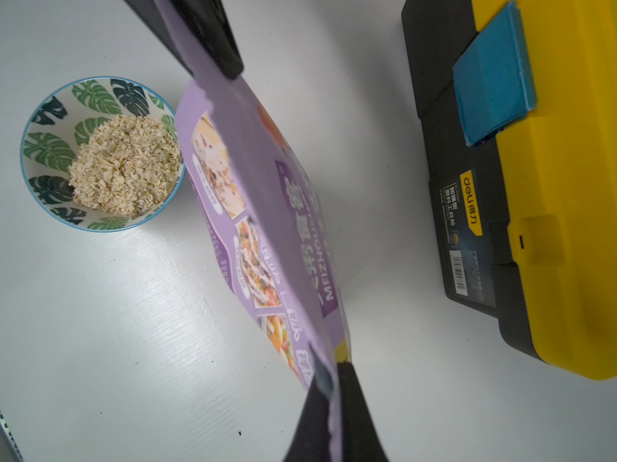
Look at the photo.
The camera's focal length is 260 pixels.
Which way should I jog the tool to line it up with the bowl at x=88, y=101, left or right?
Left.
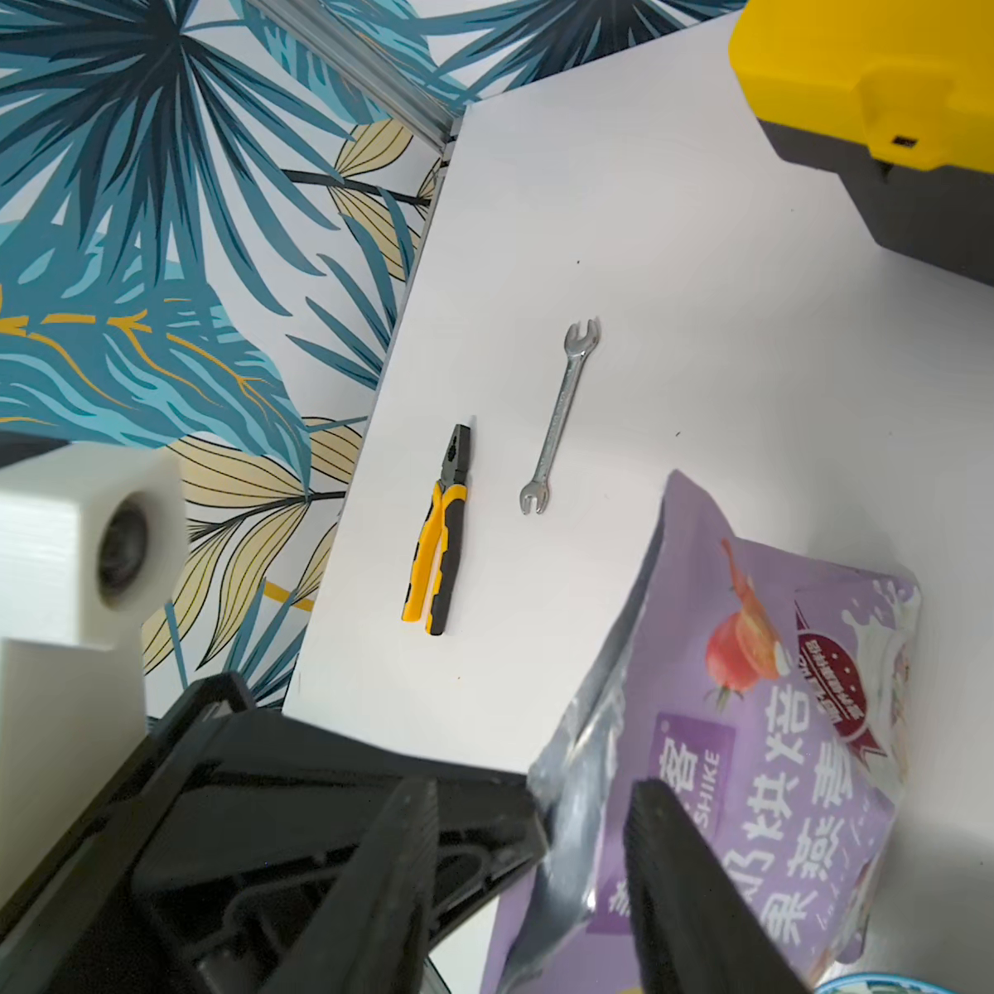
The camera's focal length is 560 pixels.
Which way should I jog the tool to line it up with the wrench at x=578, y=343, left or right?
Right.
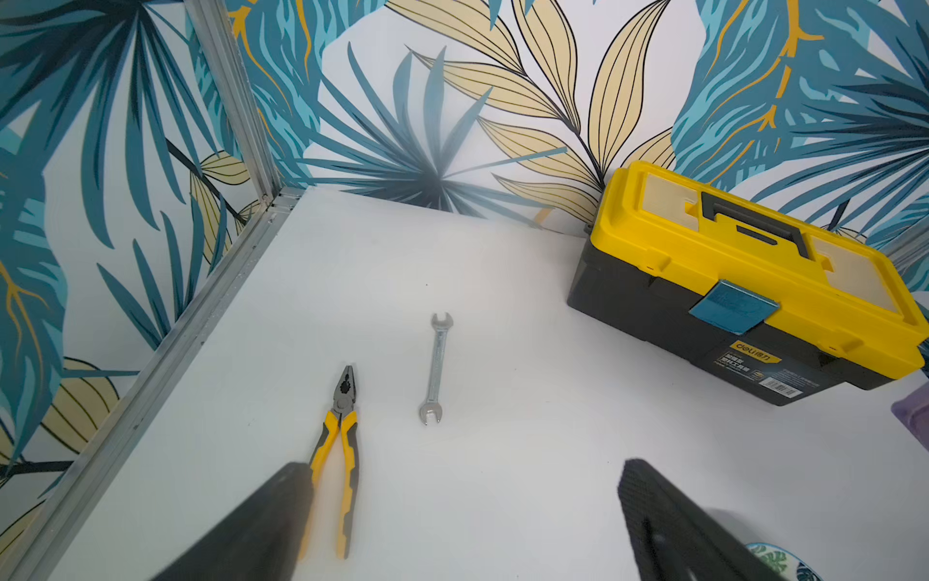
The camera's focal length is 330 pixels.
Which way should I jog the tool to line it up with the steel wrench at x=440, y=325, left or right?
Left.
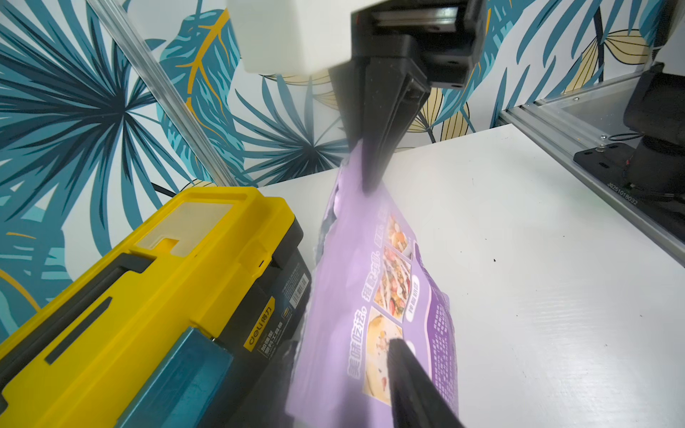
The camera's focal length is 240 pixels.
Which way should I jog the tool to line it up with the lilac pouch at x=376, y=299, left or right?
Right.
